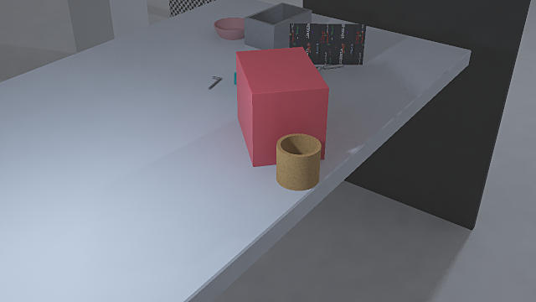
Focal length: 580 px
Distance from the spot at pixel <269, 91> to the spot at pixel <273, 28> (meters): 0.350 meters
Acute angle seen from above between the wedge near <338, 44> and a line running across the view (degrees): 1 deg
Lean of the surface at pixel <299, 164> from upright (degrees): 0 deg
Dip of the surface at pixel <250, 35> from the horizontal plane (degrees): 90 deg
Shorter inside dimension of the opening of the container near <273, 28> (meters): 0.056 meters
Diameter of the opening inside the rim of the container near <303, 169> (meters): 0.041 meters
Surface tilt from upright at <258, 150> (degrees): 0 deg
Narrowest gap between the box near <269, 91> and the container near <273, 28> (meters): 0.214 meters
